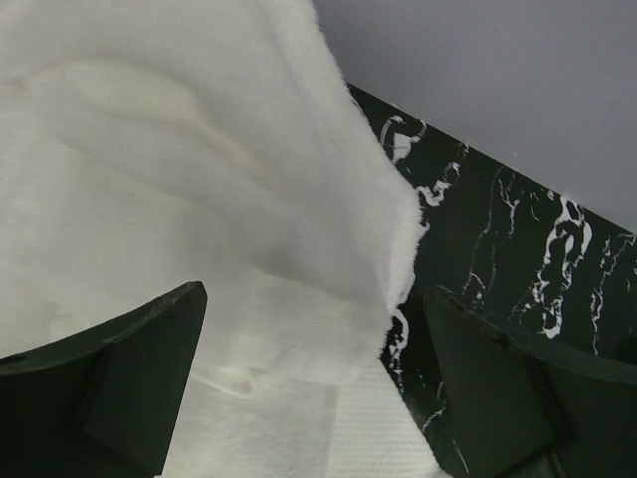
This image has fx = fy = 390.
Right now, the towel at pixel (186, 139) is 12.8 cm from the gripper tips.
